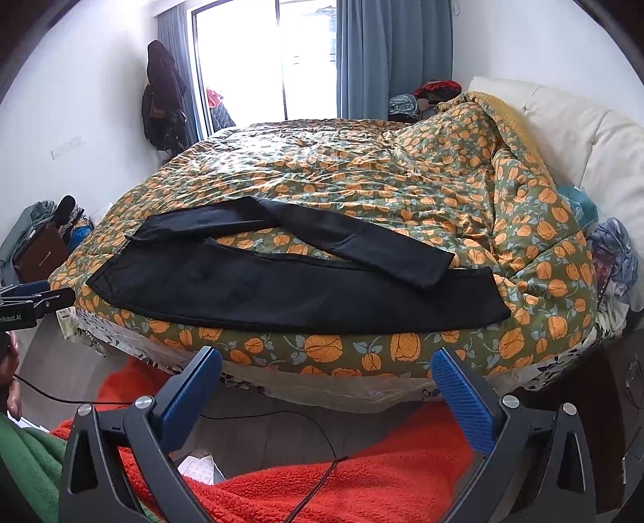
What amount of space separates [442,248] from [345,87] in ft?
7.339

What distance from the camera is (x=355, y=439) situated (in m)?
0.619

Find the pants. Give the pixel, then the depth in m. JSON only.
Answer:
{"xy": [281, 290], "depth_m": 0.418}

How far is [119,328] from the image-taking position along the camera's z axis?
1.394ft

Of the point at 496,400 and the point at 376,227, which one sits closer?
the point at 496,400

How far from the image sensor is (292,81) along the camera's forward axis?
213.1 cm

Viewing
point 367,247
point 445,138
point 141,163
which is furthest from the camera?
point 141,163

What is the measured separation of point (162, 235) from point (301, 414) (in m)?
0.658

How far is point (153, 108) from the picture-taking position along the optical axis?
1630mm

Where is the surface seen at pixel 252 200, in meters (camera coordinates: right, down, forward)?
(-0.192, -0.199, 0.616)

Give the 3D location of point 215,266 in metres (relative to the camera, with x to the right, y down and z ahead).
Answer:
(-0.220, -0.019, 0.465)

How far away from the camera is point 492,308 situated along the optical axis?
1.124 feet

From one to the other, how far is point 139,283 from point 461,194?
3.033 feet

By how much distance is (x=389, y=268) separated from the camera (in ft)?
1.431

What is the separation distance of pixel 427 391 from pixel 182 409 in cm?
49.0

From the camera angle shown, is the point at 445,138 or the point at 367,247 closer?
the point at 367,247

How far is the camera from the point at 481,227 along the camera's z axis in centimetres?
54.8

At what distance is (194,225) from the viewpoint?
56.8cm
